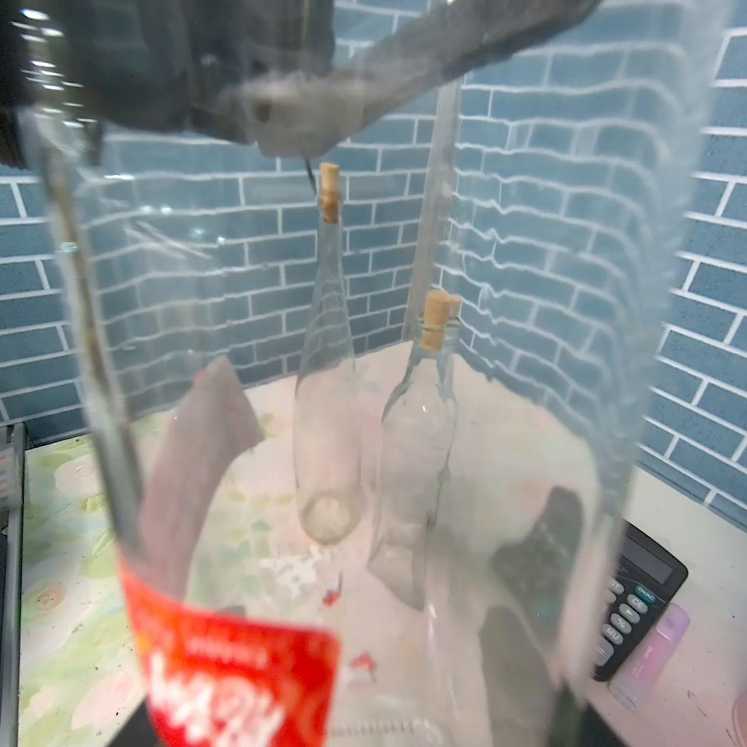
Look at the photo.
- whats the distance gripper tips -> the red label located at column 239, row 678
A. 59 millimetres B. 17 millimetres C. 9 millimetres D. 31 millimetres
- D
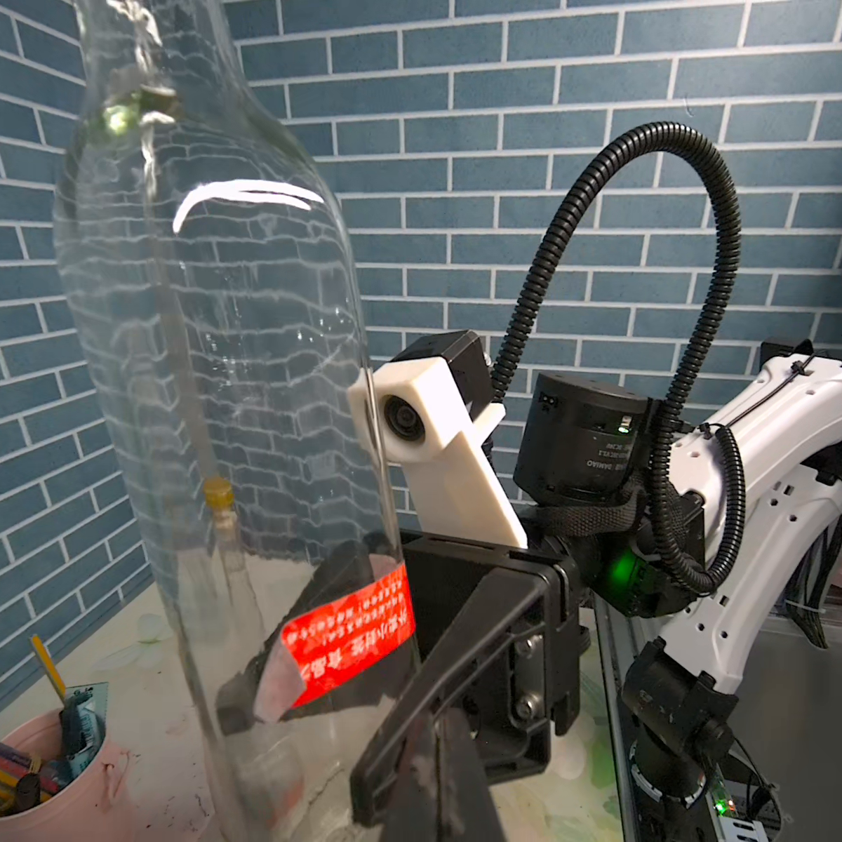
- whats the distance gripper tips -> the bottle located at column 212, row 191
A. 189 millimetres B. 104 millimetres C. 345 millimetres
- B
